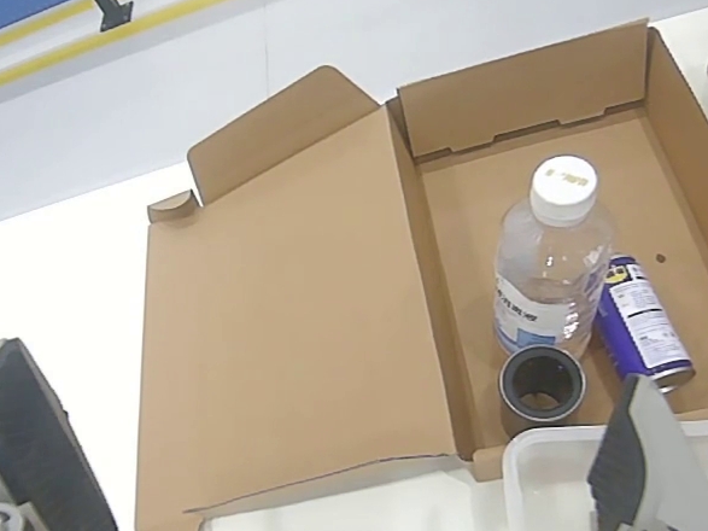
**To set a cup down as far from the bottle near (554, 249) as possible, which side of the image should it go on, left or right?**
left

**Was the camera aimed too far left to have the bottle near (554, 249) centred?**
yes

